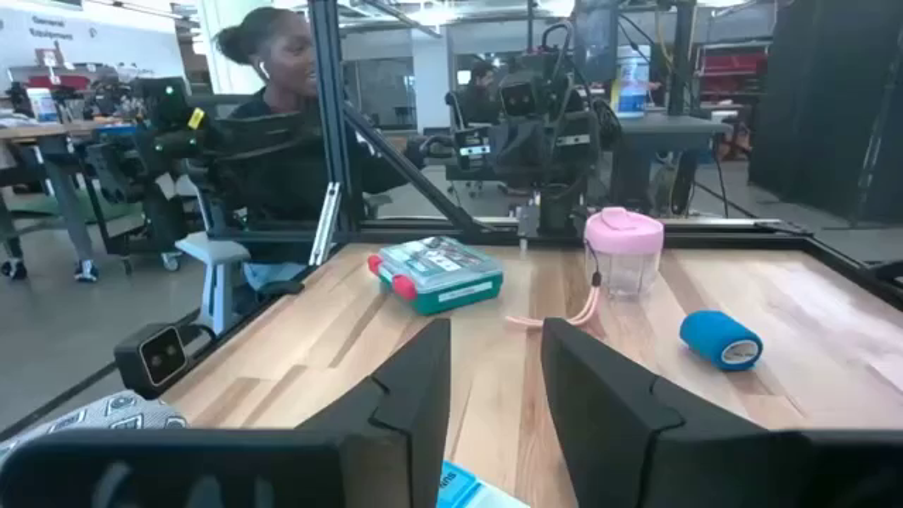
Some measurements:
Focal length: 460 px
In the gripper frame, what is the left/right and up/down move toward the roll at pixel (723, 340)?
Shift 228 millimeters to the right and 154 millimeters down.
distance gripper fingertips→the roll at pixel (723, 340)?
Distance is 375 millimeters.
